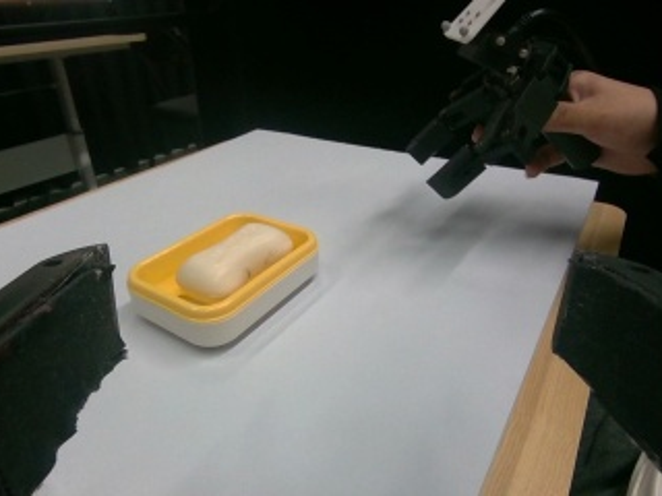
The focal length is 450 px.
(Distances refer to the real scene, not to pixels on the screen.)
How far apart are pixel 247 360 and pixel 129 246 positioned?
20.2cm

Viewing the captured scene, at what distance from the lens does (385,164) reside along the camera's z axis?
60.8 cm

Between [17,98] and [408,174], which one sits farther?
[17,98]

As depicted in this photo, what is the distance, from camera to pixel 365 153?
65.0cm

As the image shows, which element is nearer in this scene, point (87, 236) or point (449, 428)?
point (449, 428)

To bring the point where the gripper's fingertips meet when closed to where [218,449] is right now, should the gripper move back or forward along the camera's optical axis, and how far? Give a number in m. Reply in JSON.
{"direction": "forward", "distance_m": 0.112}

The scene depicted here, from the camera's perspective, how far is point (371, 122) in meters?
0.849

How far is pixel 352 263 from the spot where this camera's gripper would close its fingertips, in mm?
273

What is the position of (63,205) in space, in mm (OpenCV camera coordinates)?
(-313, -50, 499)

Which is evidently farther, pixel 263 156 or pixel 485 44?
pixel 263 156

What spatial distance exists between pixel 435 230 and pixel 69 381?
1.295ft

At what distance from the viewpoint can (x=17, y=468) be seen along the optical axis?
0.062m

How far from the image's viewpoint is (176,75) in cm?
258.7

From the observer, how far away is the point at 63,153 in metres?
1.846

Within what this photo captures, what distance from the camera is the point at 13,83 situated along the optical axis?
194.6cm

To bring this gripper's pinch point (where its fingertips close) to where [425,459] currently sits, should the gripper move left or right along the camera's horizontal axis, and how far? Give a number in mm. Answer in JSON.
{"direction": "right", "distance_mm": 46}

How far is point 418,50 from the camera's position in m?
0.750

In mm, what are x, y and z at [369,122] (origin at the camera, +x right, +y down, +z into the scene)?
(70, -235, 854)

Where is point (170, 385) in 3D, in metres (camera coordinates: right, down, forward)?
(-0.097, 0.083, 0.262)

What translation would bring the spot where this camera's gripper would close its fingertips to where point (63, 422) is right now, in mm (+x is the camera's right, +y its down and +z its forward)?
(-46, 23, -41)

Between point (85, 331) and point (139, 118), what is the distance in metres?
2.741

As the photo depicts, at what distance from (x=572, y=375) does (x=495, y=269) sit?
11.8cm

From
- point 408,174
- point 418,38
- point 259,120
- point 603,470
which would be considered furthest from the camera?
point 259,120

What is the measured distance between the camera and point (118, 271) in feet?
1.230

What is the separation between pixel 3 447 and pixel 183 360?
0.762 feet

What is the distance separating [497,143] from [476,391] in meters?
0.176

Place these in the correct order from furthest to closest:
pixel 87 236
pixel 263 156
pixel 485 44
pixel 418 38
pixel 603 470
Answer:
pixel 418 38 > pixel 263 156 > pixel 87 236 > pixel 485 44 > pixel 603 470
